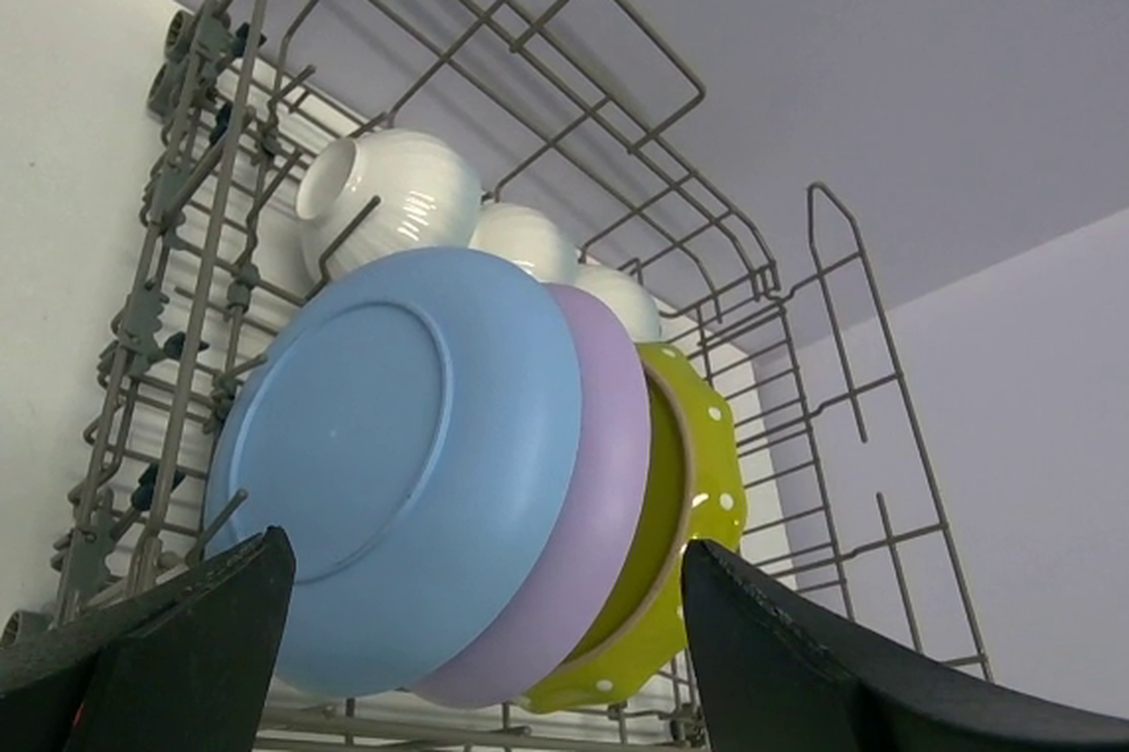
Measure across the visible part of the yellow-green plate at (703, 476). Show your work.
Actual size ≈ 14.9 cm
Edges: (600, 705), (709, 385)
Size in pixels = √((709 - 600)² + (705 - 385)²) = 338 px
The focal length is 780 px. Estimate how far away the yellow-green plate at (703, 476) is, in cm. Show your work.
Depth = focal length · actual size / size in pixels = 780 · 14.9 / 338 = 34.4 cm
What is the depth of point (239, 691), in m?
0.12
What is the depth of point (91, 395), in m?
0.38
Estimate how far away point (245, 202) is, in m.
0.46
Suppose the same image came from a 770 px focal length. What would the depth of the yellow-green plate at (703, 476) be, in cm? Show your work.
Depth = focal length · actual size / size in pixels = 770 · 14.9 / 338 = 33.9 cm
